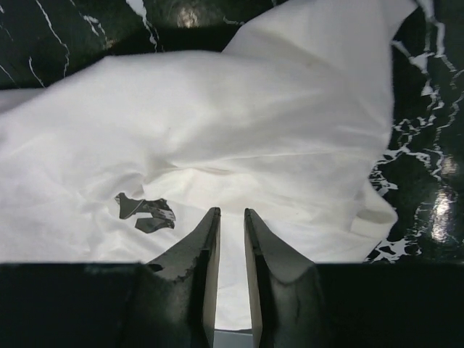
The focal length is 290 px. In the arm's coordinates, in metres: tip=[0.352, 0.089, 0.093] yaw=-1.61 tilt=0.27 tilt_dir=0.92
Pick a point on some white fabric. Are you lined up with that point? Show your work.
White fabric: pixel (271, 126)
Going straight down, the gripper lands at: (248, 158)
Offset right in the image ≈ 0.012 m
Offset up in the image ≈ 0.016 m
Image right, in the arm's axes = (cos(yaw), sin(yaw)) = (cos(-1.61), sin(-1.61)) = (-0.039, -0.999)
Image up, in the arm's axes = (-sin(yaw), cos(yaw)) = (0.999, -0.039)
Move = offset right × image right + offset up × image up = 0.012 × (-0.039, -0.999) + 0.016 × (0.999, -0.039) = (0.016, -0.013) m
Target = tip + move = (0.352, 0.089) + (0.016, -0.013) = (0.368, 0.076) m
Length of the move = √(0.016² + (-0.013)²) = 0.021 m
Lined up (within 0.02 m)? 0.021 ≥ 0.02, so no
